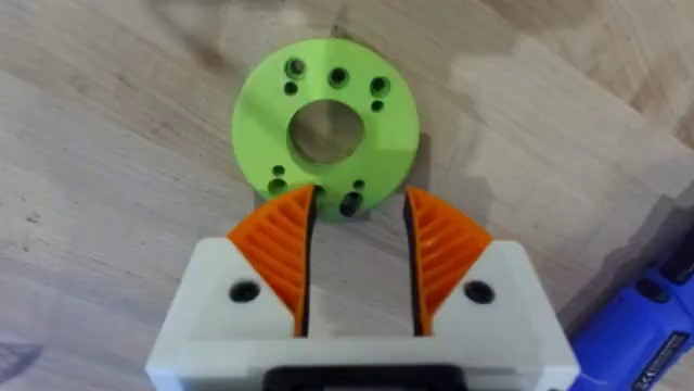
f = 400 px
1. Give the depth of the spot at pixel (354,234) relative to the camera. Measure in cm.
23.3 cm
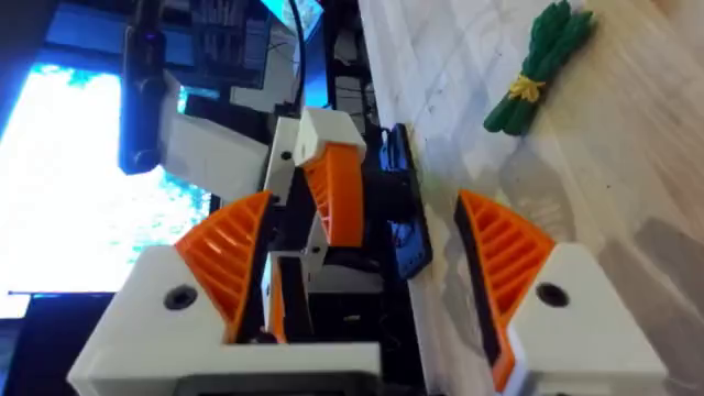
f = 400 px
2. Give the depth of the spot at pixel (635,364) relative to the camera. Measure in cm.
8.9 cm
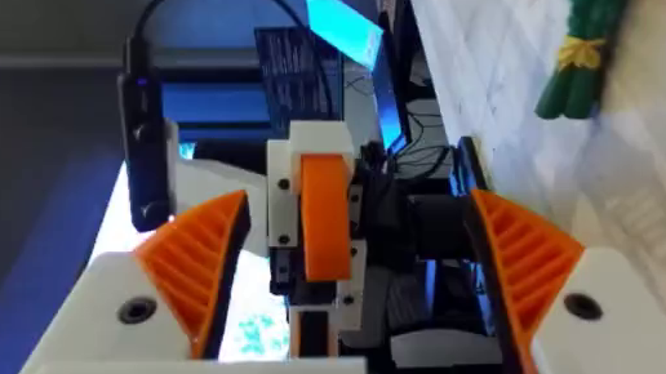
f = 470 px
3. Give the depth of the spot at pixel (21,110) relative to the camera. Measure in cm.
281.0 cm
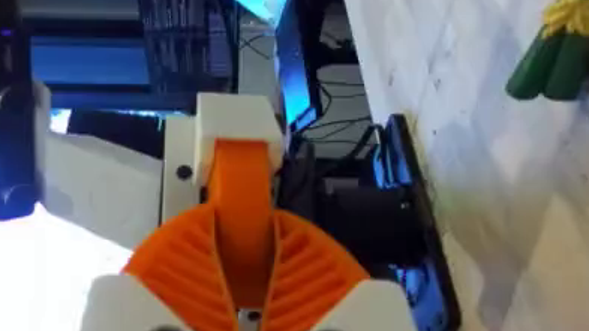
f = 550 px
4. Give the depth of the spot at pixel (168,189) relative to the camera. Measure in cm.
27.9 cm
